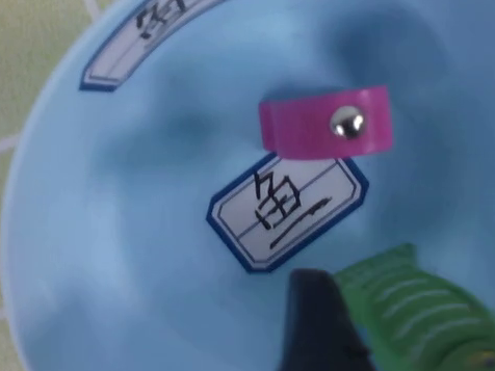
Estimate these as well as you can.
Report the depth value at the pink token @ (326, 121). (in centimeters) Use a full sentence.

In this image, the depth of the pink token @ (326, 121) is roughly 12.0 cm.

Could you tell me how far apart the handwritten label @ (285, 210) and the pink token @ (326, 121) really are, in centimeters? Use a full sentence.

The straight-line distance between the handwritten label @ (285, 210) and the pink token @ (326, 121) is 4.6 cm.

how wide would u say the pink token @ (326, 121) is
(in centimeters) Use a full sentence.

Width-wise, the pink token @ (326, 121) comes in at 1.2 cm.

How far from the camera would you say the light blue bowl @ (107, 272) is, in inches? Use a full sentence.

Seen from the camera, the light blue bowl @ (107, 272) lies at a depth of 6.1 in.

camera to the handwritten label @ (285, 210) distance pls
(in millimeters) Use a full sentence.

Measured from the camera, the handwritten label @ (285, 210) is 161 mm away.

